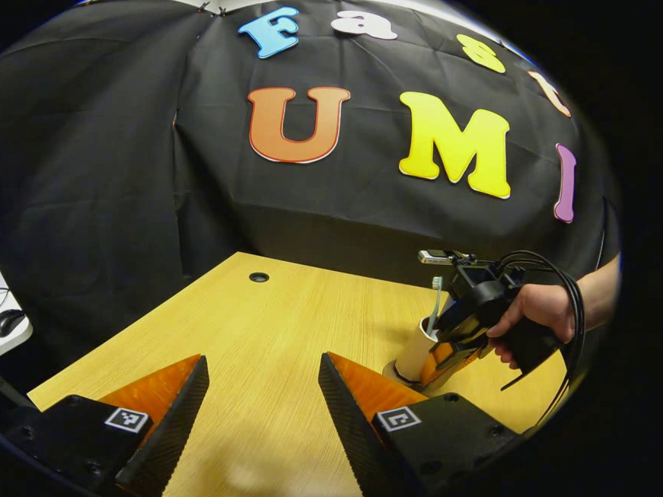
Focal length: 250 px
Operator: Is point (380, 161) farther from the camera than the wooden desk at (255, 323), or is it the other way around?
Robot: point (380, 161)
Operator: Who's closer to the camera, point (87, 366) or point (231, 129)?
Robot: point (87, 366)
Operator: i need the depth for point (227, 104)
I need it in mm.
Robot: 565 mm
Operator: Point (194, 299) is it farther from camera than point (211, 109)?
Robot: no
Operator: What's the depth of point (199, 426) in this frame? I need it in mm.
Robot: 162 mm
